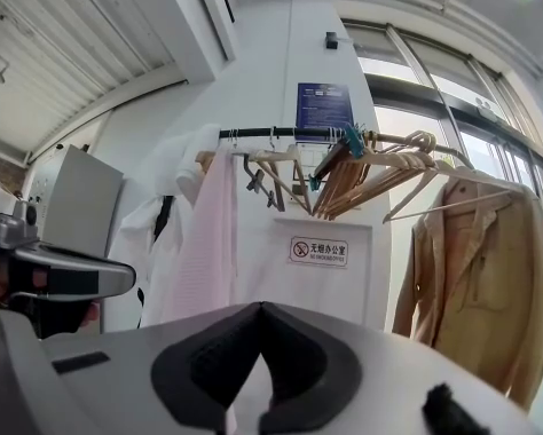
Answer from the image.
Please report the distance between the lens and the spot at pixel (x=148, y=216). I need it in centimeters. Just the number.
41.9

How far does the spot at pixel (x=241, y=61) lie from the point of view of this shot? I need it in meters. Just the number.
1.160

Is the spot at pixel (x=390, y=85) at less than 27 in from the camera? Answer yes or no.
no

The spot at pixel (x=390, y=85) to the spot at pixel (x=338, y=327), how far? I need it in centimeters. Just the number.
195.7

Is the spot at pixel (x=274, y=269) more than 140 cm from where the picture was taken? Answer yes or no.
no

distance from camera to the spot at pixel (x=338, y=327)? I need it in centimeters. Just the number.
6.8

